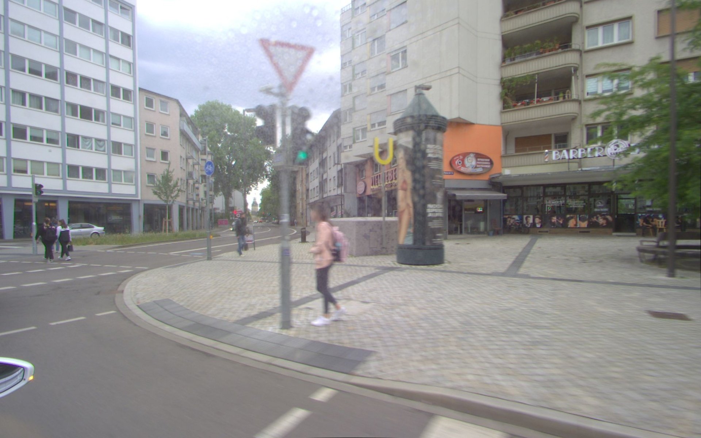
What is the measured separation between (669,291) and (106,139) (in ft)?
144

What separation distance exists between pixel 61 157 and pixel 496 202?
37.8m

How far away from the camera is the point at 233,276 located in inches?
393

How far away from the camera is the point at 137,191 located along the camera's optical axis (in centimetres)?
3915

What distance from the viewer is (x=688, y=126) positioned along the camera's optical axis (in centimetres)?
939

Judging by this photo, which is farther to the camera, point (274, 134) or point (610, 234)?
point (610, 234)

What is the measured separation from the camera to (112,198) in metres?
37.4

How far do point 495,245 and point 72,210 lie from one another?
40749 millimetres

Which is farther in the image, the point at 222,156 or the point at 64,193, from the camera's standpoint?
the point at 222,156

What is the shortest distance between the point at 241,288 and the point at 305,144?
14.9 feet

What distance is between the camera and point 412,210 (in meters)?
11.0

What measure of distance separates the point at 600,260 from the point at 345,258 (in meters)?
10.3

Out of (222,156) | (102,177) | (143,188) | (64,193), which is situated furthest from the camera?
(222,156)

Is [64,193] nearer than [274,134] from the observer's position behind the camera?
No

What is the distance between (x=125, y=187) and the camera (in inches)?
1500

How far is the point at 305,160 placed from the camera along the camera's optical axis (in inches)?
201

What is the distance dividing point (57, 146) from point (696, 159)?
43.0 metres

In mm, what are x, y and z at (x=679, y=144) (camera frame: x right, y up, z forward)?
(8010, 1896, 8746)

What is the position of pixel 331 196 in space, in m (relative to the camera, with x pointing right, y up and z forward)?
(-2.15, 3.19, 40.19)

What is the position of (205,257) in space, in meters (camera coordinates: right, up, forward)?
(-6.86, -1.42, 16.85)

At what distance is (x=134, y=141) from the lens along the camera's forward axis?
3886 cm

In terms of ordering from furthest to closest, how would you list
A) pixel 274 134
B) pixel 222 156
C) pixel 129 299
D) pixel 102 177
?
pixel 222 156 → pixel 102 177 → pixel 129 299 → pixel 274 134

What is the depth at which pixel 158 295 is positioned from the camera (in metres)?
7.79
